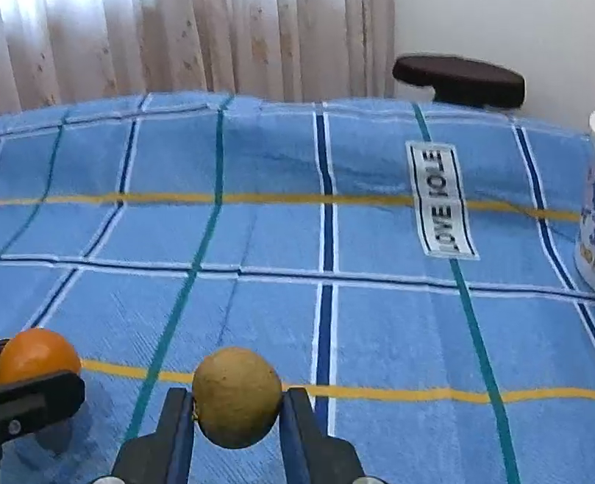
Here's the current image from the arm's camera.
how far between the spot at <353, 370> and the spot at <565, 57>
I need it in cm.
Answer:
It's about 233.8 centimeters.
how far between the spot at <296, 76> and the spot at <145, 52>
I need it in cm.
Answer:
It's about 73.3 centimeters.
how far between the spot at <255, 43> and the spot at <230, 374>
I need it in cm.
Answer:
It's about 166.4 centimeters.
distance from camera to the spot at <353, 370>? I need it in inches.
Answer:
Approximately 7.5 inches.
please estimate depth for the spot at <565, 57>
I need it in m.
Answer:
That's 1.832 meters.
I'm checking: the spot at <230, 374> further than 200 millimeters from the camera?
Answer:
Nope
